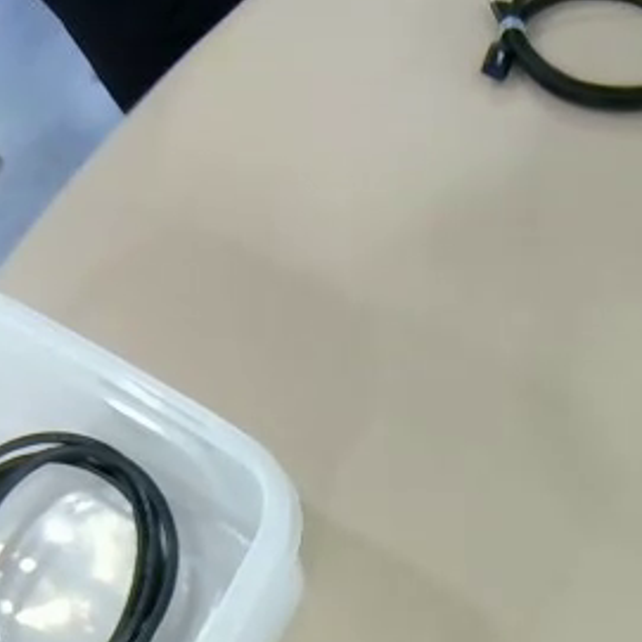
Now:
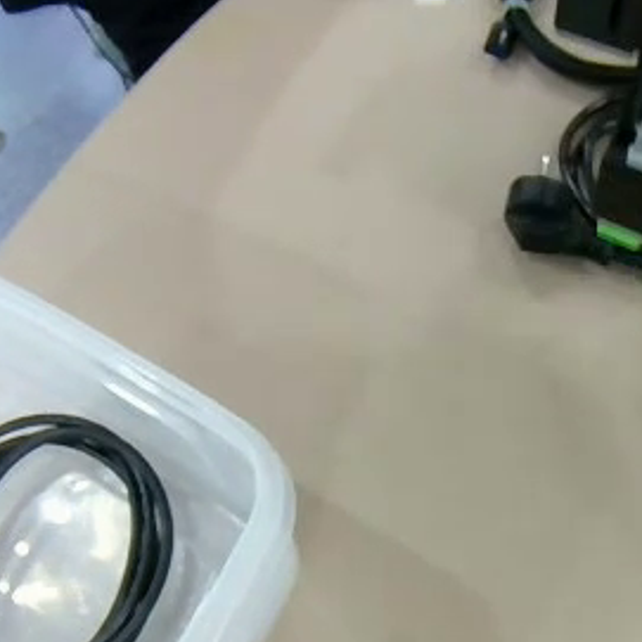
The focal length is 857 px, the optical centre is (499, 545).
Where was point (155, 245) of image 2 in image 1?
[157, 265]
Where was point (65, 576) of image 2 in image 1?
[69, 595]
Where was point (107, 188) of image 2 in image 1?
[110, 209]
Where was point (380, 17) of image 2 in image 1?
[378, 39]
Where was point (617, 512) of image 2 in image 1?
[619, 527]
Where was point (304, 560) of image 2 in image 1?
[309, 577]
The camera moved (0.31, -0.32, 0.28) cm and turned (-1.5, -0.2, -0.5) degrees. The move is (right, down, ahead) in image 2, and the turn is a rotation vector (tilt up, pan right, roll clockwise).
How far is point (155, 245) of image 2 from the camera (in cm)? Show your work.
Match in image 1: (157, 265)
Lens distortion: too large to triangulate
Depth ≈ 47.9 cm
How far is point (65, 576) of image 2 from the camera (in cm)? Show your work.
Match in image 1: (69, 595)
Lens distortion: too large to triangulate
Depth ≈ 42.0 cm
